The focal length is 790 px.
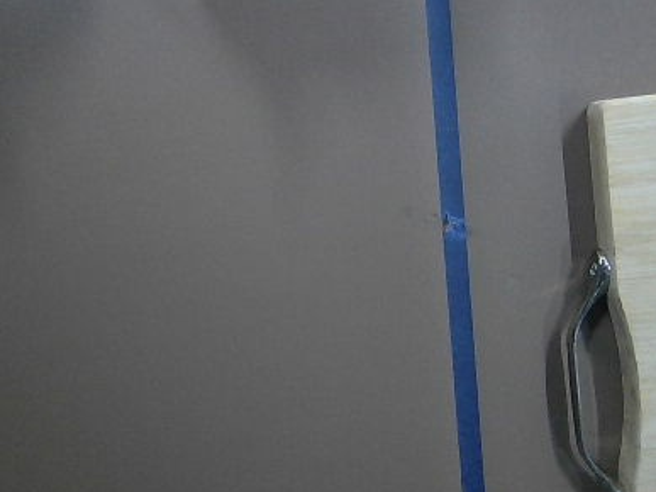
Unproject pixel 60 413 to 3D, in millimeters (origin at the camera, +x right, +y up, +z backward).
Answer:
(-113, -70, -338)

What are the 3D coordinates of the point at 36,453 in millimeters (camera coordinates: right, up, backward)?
(-123, -87, -339)

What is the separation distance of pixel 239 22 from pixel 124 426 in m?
0.176

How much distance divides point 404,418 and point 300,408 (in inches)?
1.73

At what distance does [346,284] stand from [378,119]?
70 mm

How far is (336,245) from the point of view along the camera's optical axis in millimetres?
331

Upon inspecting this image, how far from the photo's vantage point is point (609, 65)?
0.323m

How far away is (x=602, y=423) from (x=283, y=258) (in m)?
0.152

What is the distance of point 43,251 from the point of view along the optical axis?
0.330m

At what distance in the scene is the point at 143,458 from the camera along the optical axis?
34.1 cm

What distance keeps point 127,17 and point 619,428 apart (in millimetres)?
269

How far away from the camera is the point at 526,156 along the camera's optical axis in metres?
0.328

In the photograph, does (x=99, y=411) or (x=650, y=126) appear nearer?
(x=650, y=126)

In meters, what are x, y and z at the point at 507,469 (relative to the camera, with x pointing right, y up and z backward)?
(0.077, -0.095, -0.344)

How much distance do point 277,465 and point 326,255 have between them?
92mm

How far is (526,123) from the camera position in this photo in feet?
1.070

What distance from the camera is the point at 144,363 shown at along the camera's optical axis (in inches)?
13.22

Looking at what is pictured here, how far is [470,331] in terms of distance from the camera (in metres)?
0.337

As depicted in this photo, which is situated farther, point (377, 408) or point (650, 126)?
point (377, 408)

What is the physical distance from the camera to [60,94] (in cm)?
32.3
